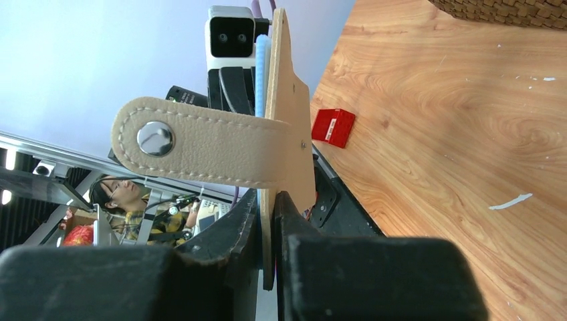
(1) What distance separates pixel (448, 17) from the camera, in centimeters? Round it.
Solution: 36 cm
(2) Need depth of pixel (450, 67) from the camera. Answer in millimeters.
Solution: 337 mm
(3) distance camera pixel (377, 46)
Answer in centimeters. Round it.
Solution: 51 cm
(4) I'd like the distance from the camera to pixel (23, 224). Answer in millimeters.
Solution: 4144 mm
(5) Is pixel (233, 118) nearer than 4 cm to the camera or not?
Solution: No
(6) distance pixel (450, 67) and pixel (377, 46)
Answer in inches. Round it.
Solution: 8 in
